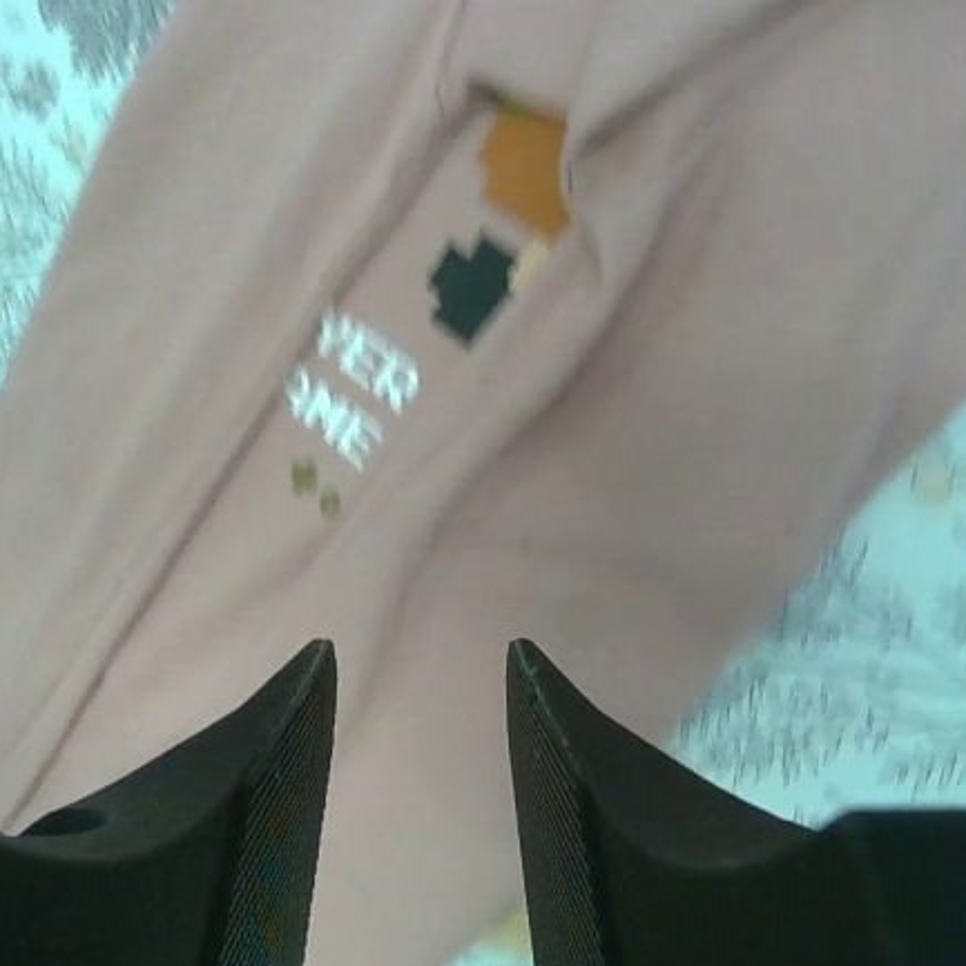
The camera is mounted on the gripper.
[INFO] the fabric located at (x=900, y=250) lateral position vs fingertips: right: 11.1cm
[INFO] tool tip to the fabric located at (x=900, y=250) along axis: 10.2cm
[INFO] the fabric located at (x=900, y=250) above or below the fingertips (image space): above
